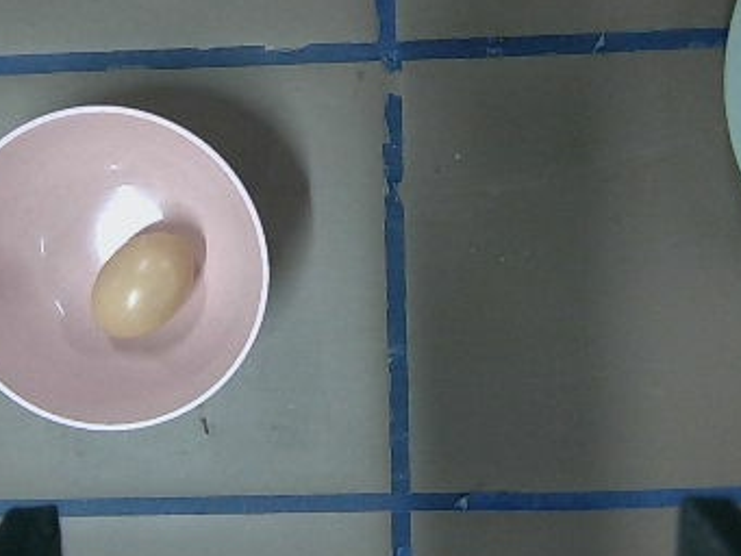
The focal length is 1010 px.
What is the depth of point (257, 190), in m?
0.515
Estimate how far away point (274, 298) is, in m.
0.521
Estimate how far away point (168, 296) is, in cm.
49.5
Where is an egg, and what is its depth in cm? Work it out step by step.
Pixel: (144, 283)
Opposite edges: (101, 327), (187, 241)
Size in the image = sqrt((187 - 101)^2 + (327 - 241)^2) = 122 px
Real size ≈ 5.9 cm
Distance = focal length * real size / size in the image = 1010 * 5.9 / 122 = 48.8 cm
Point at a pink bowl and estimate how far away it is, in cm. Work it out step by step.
Pixel: (83, 177)
Opposite edges: (105, 107), (105, 428)
Size in the image = 428 - 107 = 321 px
Real size ≈ 14.7 cm
Distance = focal length * real size / size in the image = 1010 * 14.7 / 321 = 46.3 cm
